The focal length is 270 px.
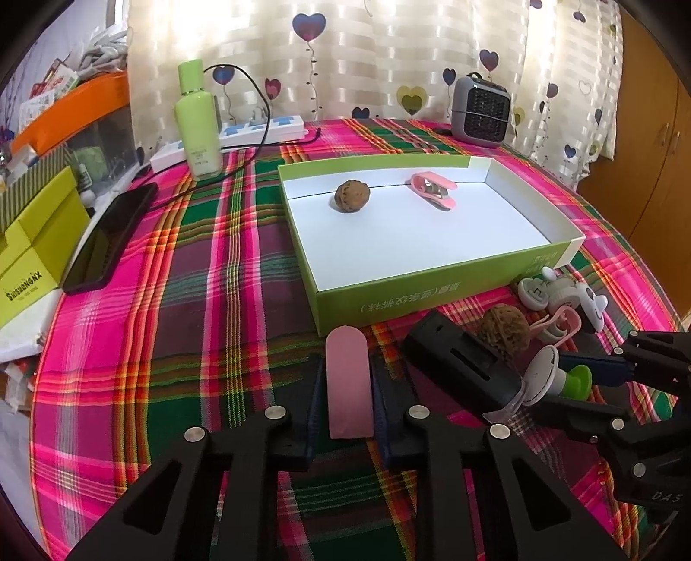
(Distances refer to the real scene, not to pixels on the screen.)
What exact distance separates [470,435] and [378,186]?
8.98 inches

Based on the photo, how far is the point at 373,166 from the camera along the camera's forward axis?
22.3 cm

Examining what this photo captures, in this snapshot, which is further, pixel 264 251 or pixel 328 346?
pixel 264 251

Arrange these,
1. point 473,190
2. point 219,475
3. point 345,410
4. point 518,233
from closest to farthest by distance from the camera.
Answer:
point 219,475
point 345,410
point 518,233
point 473,190

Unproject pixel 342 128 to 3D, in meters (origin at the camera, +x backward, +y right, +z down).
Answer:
(-0.400, -0.005, -0.288)

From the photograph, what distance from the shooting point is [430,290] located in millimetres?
135

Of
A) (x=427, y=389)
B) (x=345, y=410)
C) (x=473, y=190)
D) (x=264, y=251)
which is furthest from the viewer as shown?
(x=473, y=190)

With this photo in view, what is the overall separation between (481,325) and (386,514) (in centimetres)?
10.5

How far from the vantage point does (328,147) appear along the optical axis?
0.321 metres

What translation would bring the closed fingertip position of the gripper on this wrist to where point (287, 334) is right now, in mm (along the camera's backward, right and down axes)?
(-9, -31, -13)

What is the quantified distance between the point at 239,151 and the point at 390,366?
14.26 inches

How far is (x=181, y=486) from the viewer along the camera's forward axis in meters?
0.043

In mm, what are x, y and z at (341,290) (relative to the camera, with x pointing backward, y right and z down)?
(-115, -1, -1)

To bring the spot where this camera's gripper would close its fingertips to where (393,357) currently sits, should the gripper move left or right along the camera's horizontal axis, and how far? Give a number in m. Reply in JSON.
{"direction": "right", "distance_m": 0.025}

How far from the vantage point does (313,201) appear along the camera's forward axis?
222 millimetres

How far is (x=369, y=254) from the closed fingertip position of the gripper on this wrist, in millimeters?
81

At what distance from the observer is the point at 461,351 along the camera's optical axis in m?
0.113

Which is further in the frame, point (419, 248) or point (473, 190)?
point (473, 190)

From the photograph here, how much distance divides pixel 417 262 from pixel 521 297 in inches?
3.05

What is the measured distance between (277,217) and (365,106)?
42.1cm

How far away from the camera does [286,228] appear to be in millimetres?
198

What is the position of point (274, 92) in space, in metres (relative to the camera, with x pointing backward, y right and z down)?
(-0.395, -0.138, -0.390)

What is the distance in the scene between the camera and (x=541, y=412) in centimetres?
9.5

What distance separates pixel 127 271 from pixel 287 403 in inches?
7.59

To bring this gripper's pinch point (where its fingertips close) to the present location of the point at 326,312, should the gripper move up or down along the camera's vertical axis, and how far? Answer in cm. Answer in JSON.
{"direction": "up", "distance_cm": 2.6}

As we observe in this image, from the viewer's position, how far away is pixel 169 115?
13.73 inches

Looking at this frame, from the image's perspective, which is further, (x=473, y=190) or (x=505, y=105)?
(x=505, y=105)
